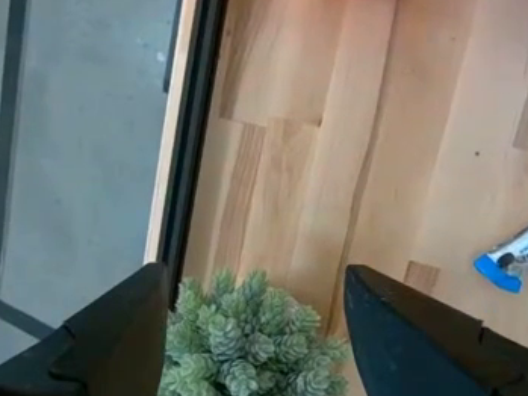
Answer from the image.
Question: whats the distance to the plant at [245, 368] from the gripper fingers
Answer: 20.2 cm.

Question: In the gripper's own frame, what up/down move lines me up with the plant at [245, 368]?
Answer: 14.0 cm down.

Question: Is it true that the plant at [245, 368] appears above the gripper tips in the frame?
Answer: No.

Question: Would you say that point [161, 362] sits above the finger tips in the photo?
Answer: No.

